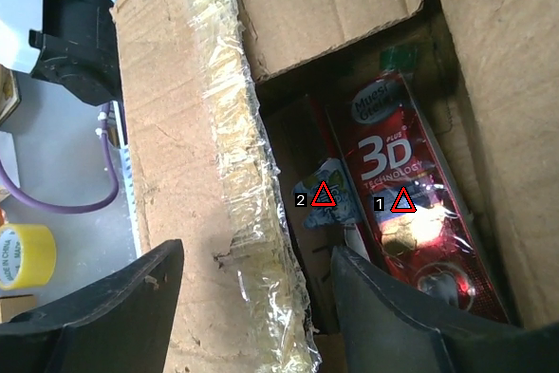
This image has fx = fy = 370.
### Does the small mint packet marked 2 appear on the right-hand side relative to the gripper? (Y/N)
Y.

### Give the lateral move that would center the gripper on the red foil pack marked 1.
0.093 metres to the right.

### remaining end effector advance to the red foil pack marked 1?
0.075 metres.

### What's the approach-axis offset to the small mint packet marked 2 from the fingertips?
0.095 metres.

